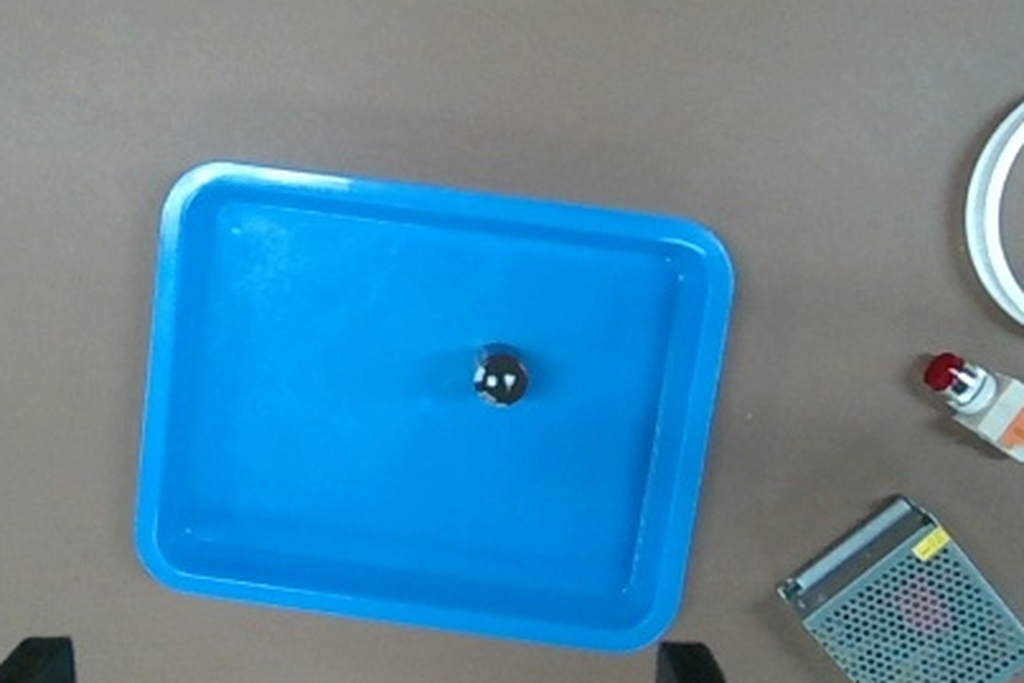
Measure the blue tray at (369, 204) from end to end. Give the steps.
Physical size: about 33.6 cm
Edge pixels: (148, 370), (708, 443)
Apparent size = sqrt((708 - 148)^2 + (443 - 370)^2) = 565 px
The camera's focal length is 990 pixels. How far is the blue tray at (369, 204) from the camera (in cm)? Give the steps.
Depth = focal length * physical size / apparent size = 990 * 33.6 / 565 = 58.9 cm
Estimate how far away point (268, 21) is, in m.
0.587
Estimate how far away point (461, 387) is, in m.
0.611
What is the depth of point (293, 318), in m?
0.608
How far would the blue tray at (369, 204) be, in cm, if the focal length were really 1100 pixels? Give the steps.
Depth = focal length * physical size / apparent size = 1100 * 33.6 / 565 = 65.4 cm
